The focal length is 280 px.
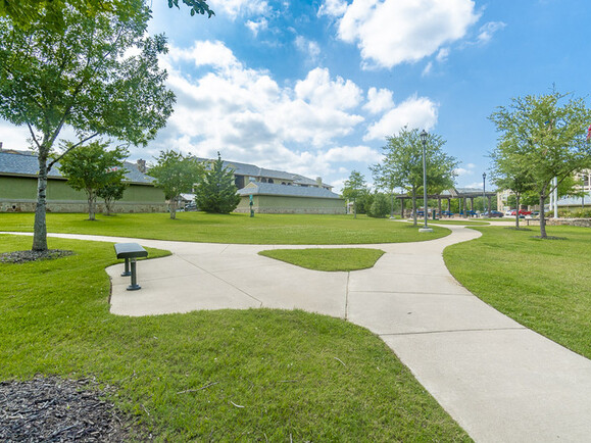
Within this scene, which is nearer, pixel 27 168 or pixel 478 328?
pixel 478 328

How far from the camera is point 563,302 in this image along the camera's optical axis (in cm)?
439

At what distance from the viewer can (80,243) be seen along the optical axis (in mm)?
10799

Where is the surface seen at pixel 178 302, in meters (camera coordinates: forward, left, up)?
(4.46, 1.82, -1.26)

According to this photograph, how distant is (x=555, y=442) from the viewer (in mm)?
1760

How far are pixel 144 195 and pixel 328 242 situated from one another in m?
31.1

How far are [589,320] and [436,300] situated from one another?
1.89m

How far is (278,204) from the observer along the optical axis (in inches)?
1829

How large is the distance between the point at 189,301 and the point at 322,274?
285 centimetres

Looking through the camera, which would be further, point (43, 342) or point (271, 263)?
point (271, 263)

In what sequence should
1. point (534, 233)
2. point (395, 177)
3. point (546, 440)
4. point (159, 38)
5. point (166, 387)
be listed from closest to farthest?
point (546, 440), point (166, 387), point (159, 38), point (534, 233), point (395, 177)

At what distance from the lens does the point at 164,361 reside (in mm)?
2700

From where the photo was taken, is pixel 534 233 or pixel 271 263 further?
pixel 534 233

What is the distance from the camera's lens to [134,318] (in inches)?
147

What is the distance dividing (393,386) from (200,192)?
3705cm

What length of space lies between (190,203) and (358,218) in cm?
3666

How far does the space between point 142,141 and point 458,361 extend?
420 inches

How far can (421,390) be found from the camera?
7.57 feet

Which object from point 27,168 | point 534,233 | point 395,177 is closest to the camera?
point 534,233

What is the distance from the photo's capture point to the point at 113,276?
6180mm

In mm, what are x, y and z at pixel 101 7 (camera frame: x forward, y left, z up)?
(3425, 2281, 2522)

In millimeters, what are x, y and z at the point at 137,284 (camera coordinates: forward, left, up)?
(5441, 2970, -1184)

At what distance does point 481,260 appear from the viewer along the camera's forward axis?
7867 millimetres
